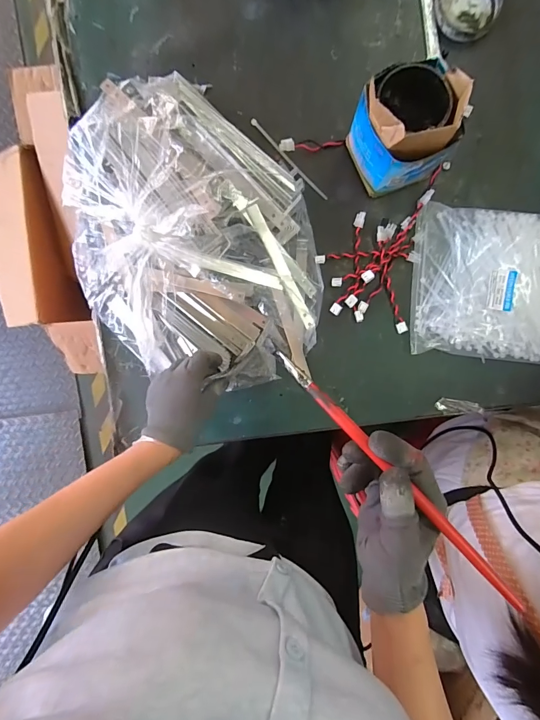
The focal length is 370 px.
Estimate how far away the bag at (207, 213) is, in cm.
47.5
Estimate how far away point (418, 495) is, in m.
0.28
